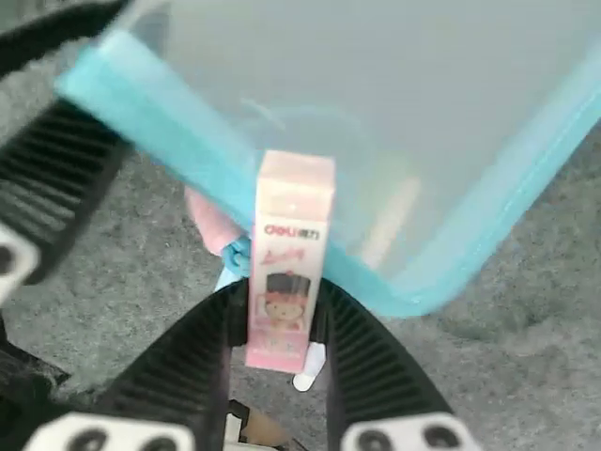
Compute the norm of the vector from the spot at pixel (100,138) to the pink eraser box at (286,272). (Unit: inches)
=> 2.2
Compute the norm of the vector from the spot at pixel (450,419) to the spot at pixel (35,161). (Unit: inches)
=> 3.9
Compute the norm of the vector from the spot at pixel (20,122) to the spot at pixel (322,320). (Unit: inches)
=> 6.9
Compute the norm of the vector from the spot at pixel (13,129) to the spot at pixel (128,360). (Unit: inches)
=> 5.7
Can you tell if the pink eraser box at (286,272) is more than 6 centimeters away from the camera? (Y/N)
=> Y
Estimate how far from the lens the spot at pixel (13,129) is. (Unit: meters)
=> 0.202
